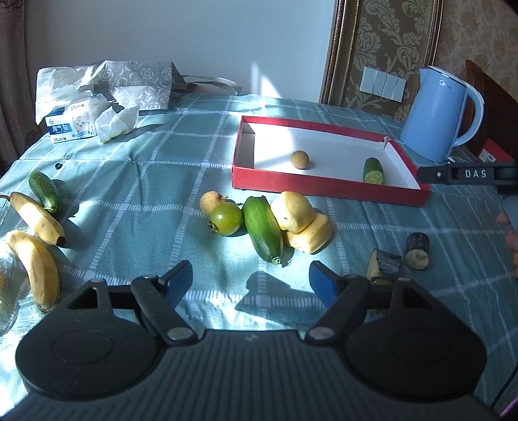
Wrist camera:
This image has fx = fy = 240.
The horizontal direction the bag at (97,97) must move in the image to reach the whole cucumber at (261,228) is right.
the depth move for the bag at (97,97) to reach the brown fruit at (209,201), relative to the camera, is closer
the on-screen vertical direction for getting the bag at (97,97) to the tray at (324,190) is down
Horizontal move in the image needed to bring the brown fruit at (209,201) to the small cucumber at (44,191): left.
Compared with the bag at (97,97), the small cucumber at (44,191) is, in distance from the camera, closer.
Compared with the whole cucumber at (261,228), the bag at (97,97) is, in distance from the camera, farther.
